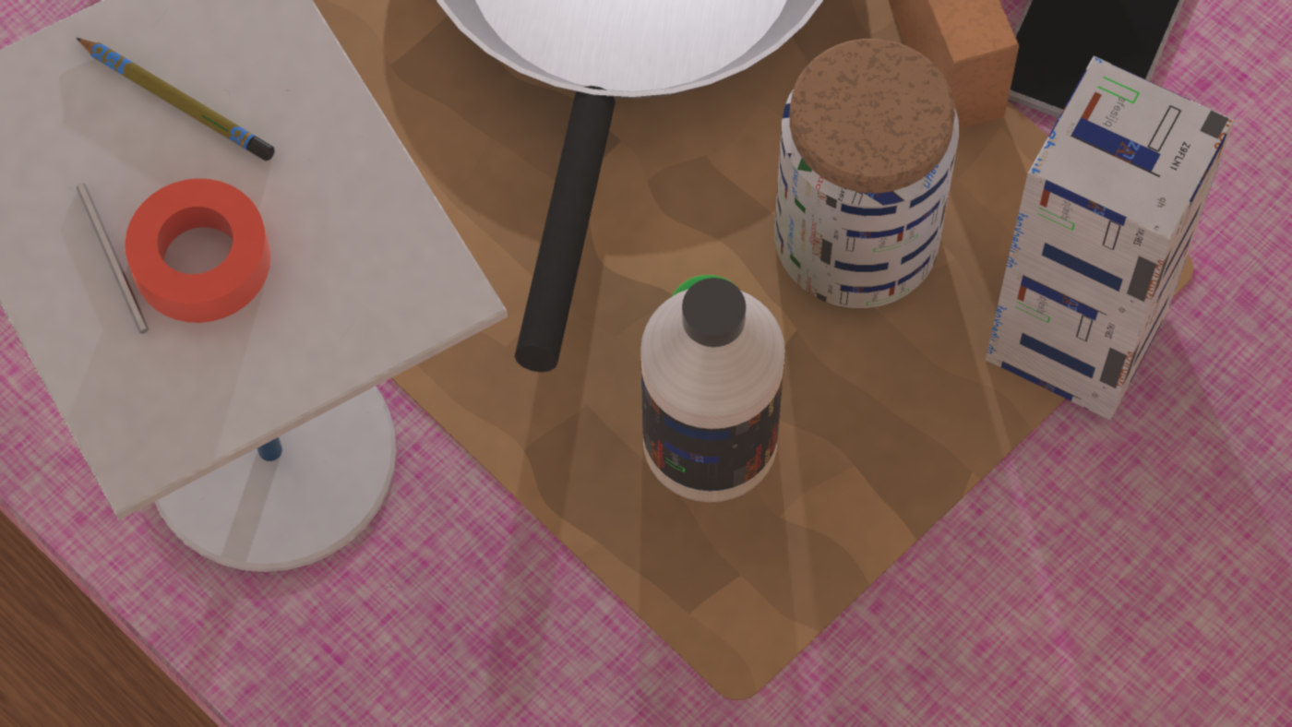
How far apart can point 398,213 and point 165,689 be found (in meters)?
1.179

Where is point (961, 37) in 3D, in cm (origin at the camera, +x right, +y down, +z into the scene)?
(16.3, -16.9, 154.6)

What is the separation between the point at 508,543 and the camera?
4.965 feet

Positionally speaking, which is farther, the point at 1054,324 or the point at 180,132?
the point at 1054,324

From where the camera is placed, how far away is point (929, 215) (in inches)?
58.67

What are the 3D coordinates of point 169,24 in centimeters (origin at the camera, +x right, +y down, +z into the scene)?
(-21.1, -15.0, 131.9)

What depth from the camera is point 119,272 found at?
1264 mm

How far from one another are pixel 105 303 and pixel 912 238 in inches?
17.14

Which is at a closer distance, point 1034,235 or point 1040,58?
point 1034,235

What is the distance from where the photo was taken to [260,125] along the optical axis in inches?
51.08

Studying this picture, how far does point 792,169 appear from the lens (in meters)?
1.469

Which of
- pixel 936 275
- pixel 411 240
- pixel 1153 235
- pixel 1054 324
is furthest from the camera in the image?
pixel 936 275

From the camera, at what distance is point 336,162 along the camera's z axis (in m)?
1.289

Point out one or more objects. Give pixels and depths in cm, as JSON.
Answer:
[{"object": "pen", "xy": [179, 100], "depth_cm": 129.5}]

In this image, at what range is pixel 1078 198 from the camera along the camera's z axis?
4.468 feet

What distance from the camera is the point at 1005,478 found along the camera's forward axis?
5.007 feet

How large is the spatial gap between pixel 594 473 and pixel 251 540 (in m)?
0.177

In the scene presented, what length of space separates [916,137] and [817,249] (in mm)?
95
